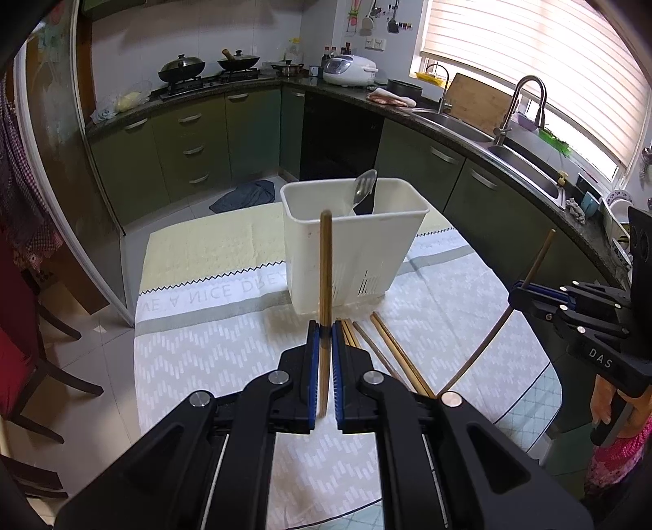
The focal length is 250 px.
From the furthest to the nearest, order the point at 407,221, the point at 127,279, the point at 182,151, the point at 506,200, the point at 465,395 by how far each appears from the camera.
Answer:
the point at 182,151 → the point at 127,279 → the point at 506,200 → the point at 465,395 → the point at 407,221

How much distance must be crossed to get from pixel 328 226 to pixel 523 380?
1.291ft

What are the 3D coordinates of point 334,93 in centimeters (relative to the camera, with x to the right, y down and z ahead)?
(5.2, -87.8, 104.7)

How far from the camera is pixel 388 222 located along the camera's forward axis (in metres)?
0.226

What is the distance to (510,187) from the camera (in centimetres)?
62.9

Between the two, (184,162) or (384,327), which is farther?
(184,162)

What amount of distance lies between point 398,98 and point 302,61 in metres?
1.331

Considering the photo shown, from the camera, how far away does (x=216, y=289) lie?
33.3 cm

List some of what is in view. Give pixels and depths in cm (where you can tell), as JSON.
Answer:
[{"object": "white plastic utensil holder", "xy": [355, 252], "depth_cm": 24.8}, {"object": "wooden chopstick", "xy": [324, 286]}, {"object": "table cloth", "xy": [211, 358], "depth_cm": 26.8}, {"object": "tall faucet", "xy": [514, 100]}, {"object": "spoon", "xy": [362, 190], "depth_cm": 26.4}, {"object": "pale yellow cloth", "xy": [211, 245], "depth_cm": 38.8}]

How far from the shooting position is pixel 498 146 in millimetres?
851

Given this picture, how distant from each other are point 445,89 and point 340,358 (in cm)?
153.0

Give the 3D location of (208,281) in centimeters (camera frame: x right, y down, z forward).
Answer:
(-17.0, 2.0, 34.0)

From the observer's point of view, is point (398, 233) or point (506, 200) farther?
point (506, 200)

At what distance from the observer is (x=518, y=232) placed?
2.188ft

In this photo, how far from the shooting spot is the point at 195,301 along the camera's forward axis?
0.316 meters

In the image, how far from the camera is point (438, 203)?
0.916 meters

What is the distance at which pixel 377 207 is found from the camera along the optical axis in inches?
11.24

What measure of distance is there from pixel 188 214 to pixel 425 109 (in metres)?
1.609
